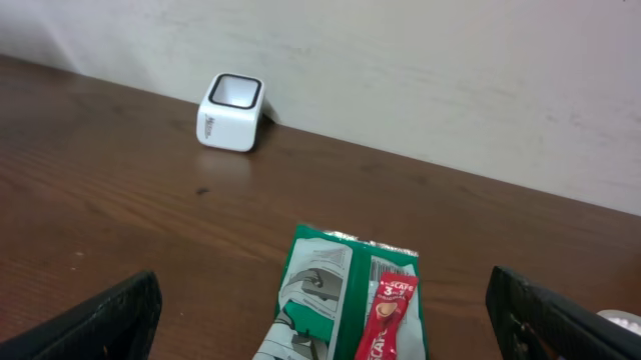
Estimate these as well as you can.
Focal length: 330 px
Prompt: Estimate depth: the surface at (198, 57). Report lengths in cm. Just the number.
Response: 60.2

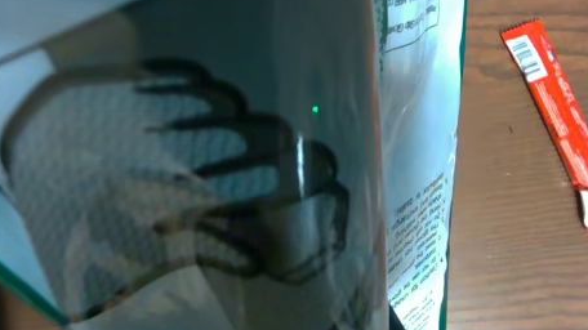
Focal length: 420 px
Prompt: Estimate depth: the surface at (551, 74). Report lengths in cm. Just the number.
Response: 27.7

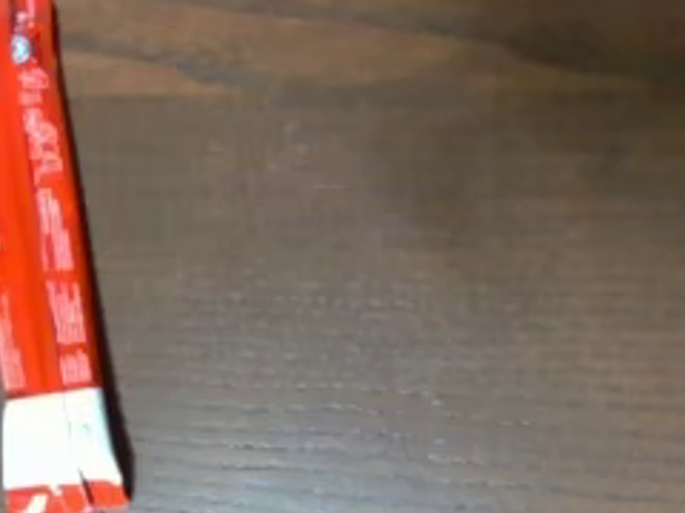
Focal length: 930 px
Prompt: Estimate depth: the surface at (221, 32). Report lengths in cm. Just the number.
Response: 25.1

